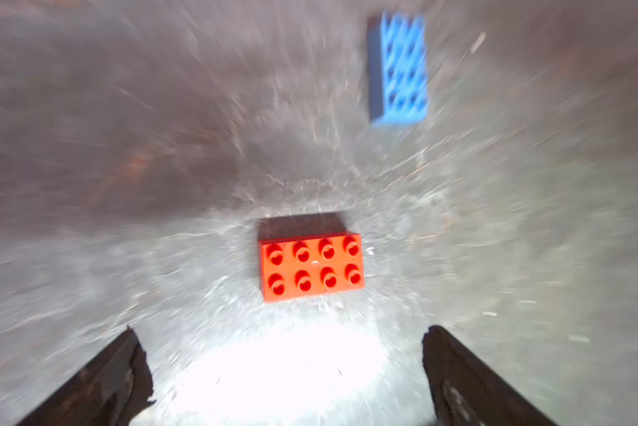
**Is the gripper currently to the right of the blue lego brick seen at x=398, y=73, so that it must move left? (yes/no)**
no

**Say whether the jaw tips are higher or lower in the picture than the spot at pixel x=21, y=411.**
higher

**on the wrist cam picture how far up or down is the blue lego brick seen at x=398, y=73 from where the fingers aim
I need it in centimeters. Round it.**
up by 6

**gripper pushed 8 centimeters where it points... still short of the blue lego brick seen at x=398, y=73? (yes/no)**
yes

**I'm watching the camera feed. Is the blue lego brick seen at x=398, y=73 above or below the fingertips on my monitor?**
above

